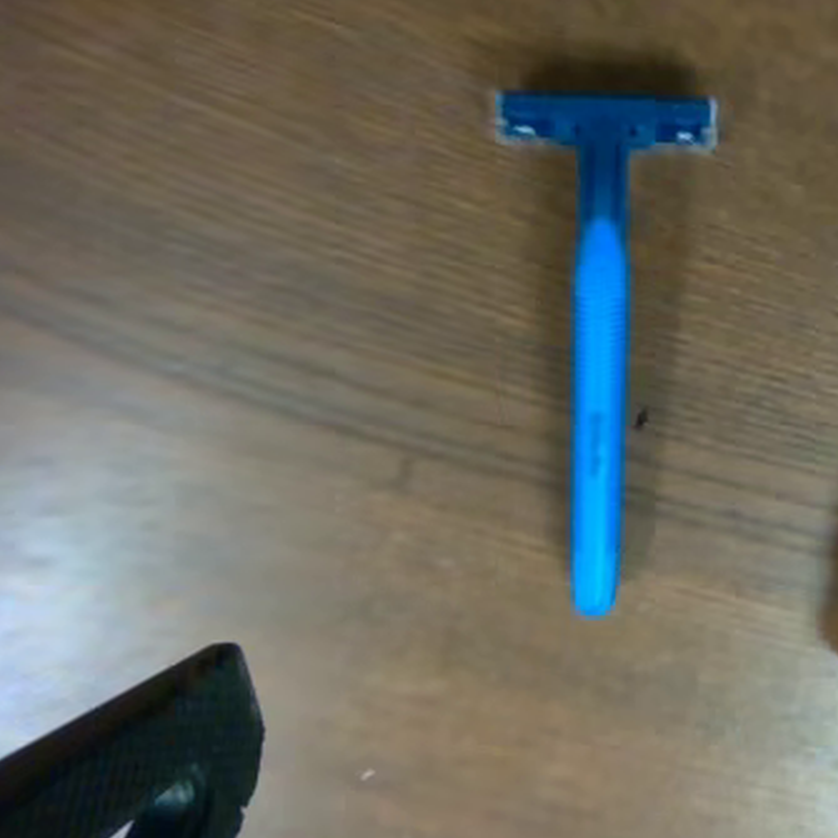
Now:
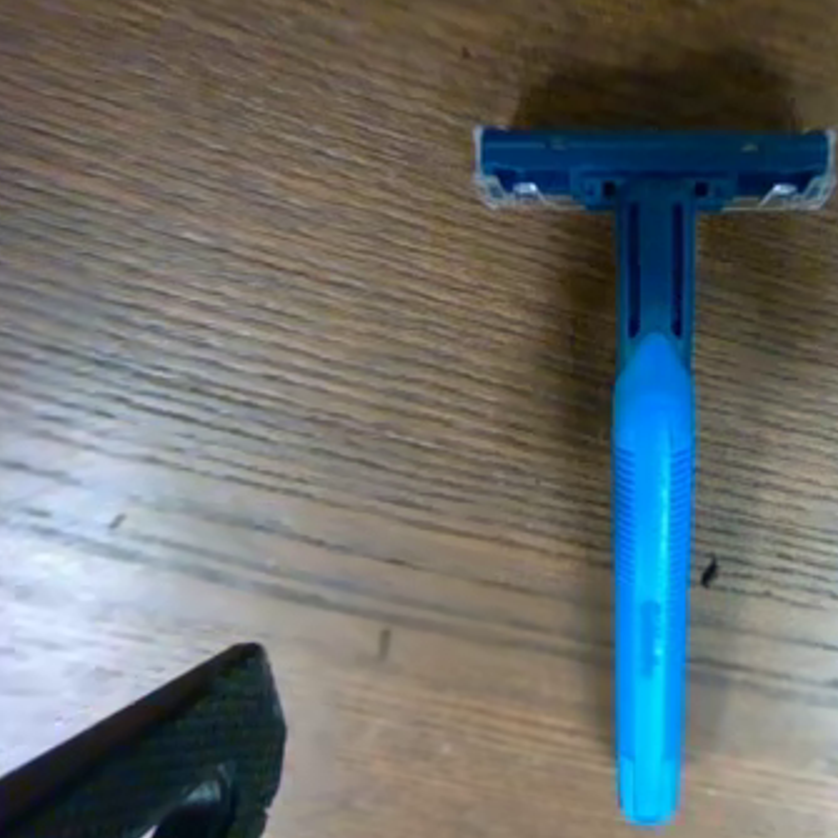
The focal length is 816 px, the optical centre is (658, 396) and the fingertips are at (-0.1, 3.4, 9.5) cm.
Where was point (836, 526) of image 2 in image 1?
[731, 386]
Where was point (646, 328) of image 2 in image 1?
[596, 215]
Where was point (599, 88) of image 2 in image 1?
[571, 74]
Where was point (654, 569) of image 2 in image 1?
[600, 388]
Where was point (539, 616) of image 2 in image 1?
[518, 451]
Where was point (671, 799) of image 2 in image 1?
[611, 589]
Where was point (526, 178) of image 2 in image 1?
[525, 122]
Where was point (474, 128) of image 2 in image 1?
[493, 93]
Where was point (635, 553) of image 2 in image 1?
[587, 376]
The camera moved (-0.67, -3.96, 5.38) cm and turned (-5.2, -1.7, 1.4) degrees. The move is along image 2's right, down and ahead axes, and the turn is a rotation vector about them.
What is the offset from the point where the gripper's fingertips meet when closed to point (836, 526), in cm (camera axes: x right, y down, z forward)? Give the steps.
In image 1: (731, 386)
Lens distortion: small
Without the rotation = (731, 386) rotated by (5.2, 1.7, -1.4) degrees = (755, 309)
Disparity in y = 309 - 526 = -217 px
Pixels from centre = 309 - 396 = -87 px
Depth = (focal length * move down - pixels from centre * move ahead) / disparity = (816 * (-3.96) - (-87) * 5.38) / (-217) = (-3231.36 - (-468.06)) / (-217) = -2763.3 / (-217) = 12.7 cm
Right of the camera = (x - centre x) * depth / focal length = (836 - 658) * 12.7 / 816 = 2.8 cm
Down from the camera = (y - centre y) * depth / focal length = (526 - 396) * 12.7 / 816 = 2.0 cm
From the fingertips = (right, down, depth) - fingertips = (2.8, 2.0, 12.7) - (-0.1, 3.4, 9.5) = (2.9, -1.4, 3.2) cm
Would closing now pinch that exact spot? no
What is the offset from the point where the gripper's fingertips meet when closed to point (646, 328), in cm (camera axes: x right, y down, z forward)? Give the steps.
In image 1: (596, 215)
Lens distortion: small
Without the rotation = (596, 215) rotated by (5.2, 1.7, -1.4) degrees = (614, 137)
Disparity in y = 137 - 328 = -191 px
Pixels from centre = 137 - 396 = -259 px
Depth = (focal length * move down - pixels from centre * move ahead) / disparity = (816 * (-3.96) - (-259) * 5.38) / (-191) = (-3231.36 - (-1393.42)) / (-191) = -1837.94 / (-191) = 9.6 cm
Right of the camera = (x - centre x) * depth / focal length = (646 - 658) * 9.6 / 816 = -0.1 cm
Down from the camera = (y - centre y) * depth / focal length = (328 - 396) * 9.6 / 816 = -0.8 cm
From the fingertips = (right, down, depth) - fingertips = (-0.1, -0.8, 9.6) - (-0.1, 3.4, 9.5) = (0.0, -4.2, 0.1) cm
Would closing now pinch that exact spot? no
